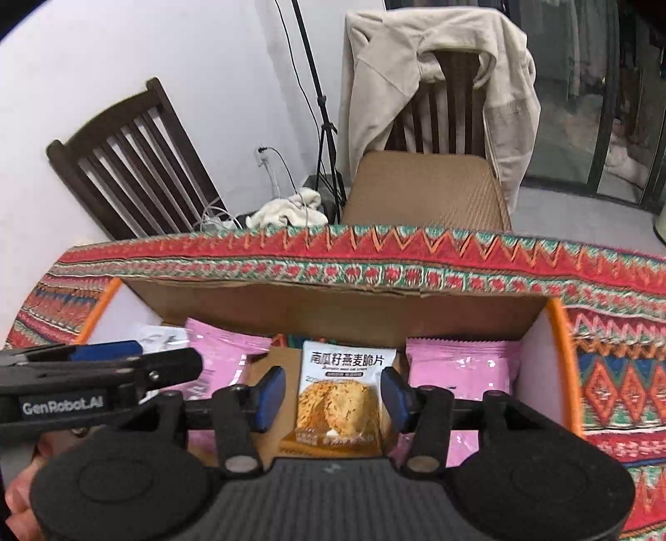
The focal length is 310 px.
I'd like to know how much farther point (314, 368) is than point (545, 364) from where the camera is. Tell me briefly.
6.4 centimetres.
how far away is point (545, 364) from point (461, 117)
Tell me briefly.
I get 80.7 centimetres.
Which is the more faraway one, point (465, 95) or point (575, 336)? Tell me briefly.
Point (465, 95), by depth.
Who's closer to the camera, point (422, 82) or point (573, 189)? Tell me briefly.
Point (422, 82) is closer.
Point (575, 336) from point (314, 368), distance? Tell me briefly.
approx 19.4 centimetres
